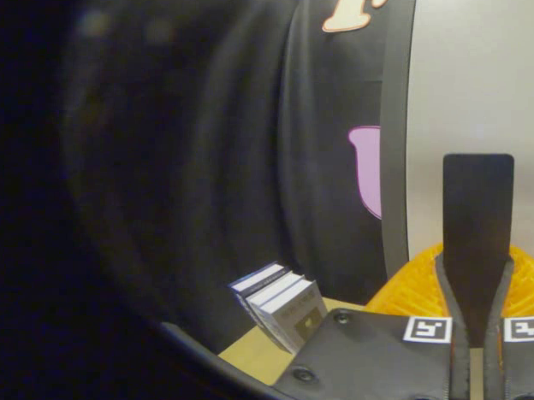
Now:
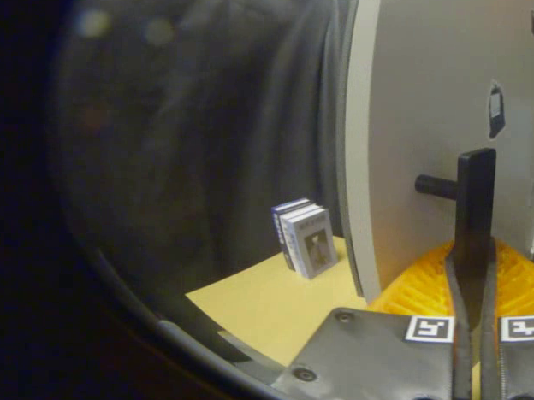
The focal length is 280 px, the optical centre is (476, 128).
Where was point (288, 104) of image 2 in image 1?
[236, 108]
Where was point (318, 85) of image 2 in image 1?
[275, 85]
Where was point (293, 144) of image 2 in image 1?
[242, 164]
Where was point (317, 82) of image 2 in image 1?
[274, 80]
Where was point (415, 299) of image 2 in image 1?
on the gripper
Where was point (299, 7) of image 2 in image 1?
out of view
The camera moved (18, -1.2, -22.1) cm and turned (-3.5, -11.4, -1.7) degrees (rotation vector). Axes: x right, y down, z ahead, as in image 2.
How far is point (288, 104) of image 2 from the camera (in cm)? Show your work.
Same point in image 1: (236, 108)
Lens distortion: too large to triangulate
Estimated depth ≈ 84.9 cm
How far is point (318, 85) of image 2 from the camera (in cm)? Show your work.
Same point in image 1: (275, 85)
Lens distortion: too large to triangulate
Estimated depth ≈ 96.8 cm
